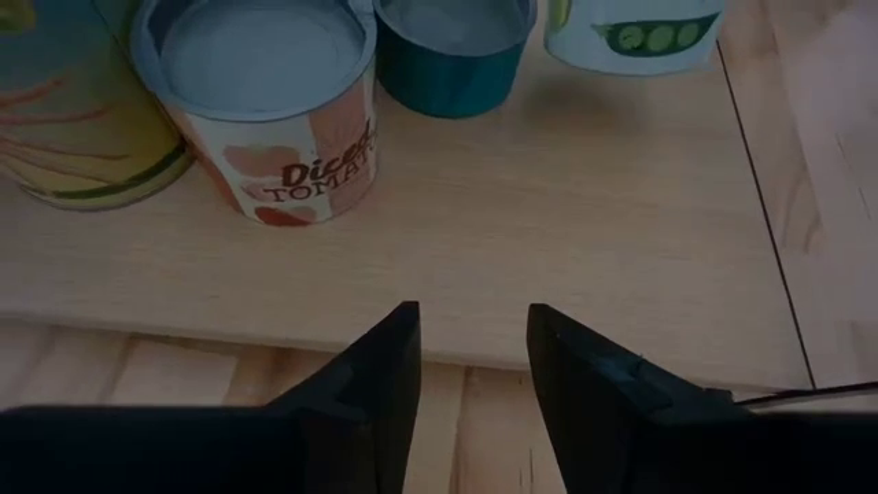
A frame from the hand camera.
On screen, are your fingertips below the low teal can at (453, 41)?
yes
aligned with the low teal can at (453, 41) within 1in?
no
